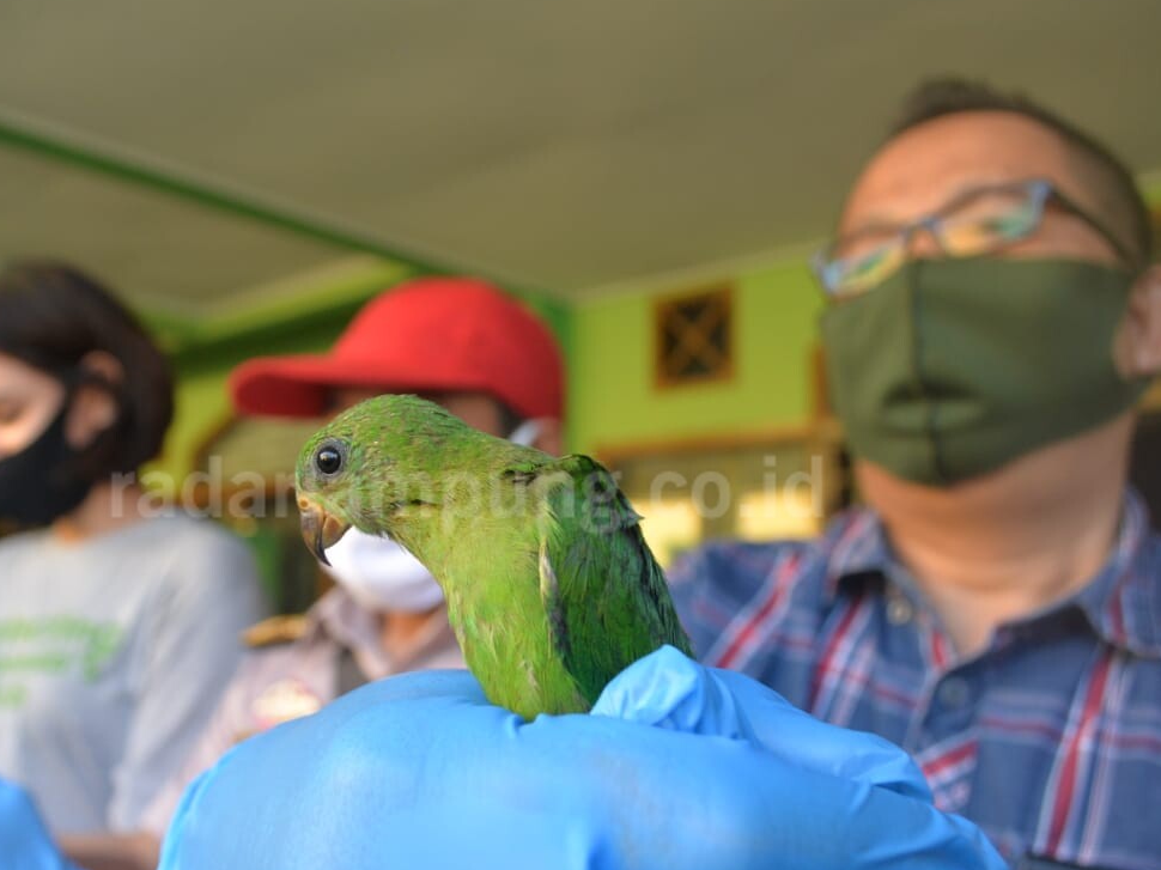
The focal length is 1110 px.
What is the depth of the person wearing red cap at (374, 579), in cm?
69.3
